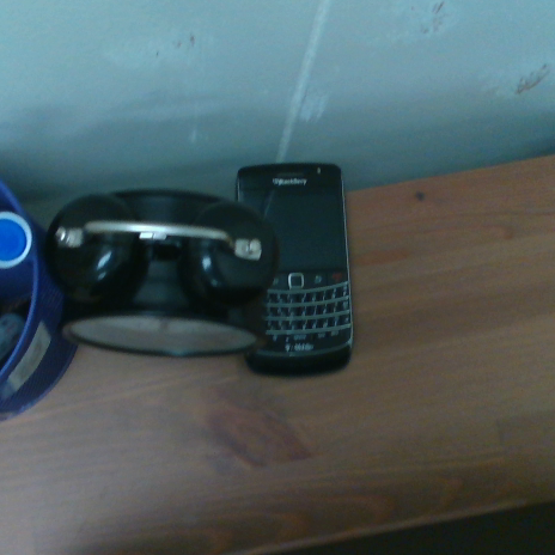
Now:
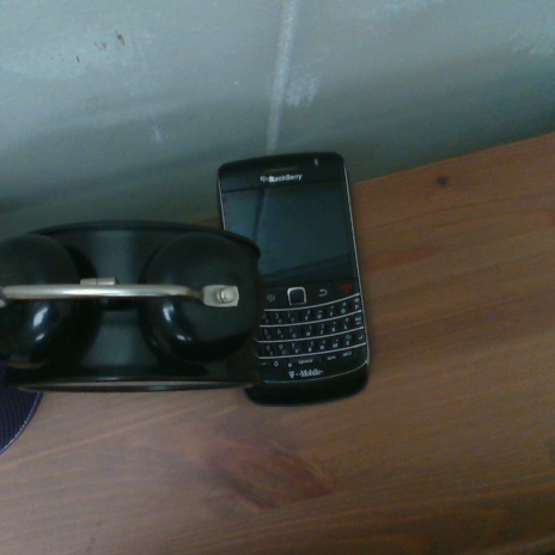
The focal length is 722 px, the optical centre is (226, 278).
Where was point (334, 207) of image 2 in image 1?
[329, 211]
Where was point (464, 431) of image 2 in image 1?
[429, 409]
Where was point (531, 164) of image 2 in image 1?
[494, 189]
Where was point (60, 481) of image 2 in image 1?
[78, 431]
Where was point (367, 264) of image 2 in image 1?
[355, 262]
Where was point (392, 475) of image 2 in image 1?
[367, 443]
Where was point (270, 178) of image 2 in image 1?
[281, 181]
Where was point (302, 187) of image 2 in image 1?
[306, 190]
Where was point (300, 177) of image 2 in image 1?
[305, 182]
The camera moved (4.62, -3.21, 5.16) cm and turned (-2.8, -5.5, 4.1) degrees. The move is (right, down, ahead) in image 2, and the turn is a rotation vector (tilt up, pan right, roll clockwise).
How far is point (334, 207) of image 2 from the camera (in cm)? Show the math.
Same point in image 1: (329, 211)
Lens distortion: small
Without the rotation = (329, 211) rotated by (2.8, 5.5, -4.1) degrees = (395, 164)
Shift in x = 395 - 334 = 61 px
Pixels from centre = 395 - 226 = 169 px
Depth = (focal length · move right - pixels from centre · move ahead) / shift = (722 · 4.62 - 169 · 5.16) / 61 = (3335.64 - 872.04) / 61 = 2463.6 / 61 = 40.4 cm
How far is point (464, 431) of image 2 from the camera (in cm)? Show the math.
Same point in image 1: (429, 409)
Lens distortion: small
Without the rotation = (429, 409) rotated by (2.8, 5.5, -4.1) degrees = (512, 359)
Shift in y = 359 - 431 = -72 px
Pixels from centre = 359 - 278 = 81 px
Depth = (focal length · move down - pixels from centre · move ahead) / shift = (722 · (-3.21) - 81 · 5.16) / (-72) = (-2317.62 - 417.96) / (-72) = -2735.58 / (-72) = 38.0 cm
